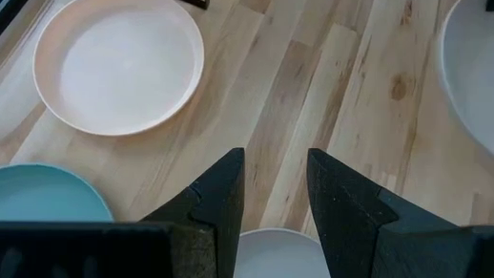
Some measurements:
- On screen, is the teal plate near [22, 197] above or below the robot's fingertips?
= below
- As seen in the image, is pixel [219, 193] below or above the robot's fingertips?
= below
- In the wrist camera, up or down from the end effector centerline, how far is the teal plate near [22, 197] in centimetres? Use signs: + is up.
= -13.4
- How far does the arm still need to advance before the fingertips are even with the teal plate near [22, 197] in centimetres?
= 16.3
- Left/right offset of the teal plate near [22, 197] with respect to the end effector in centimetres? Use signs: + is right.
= -24.3
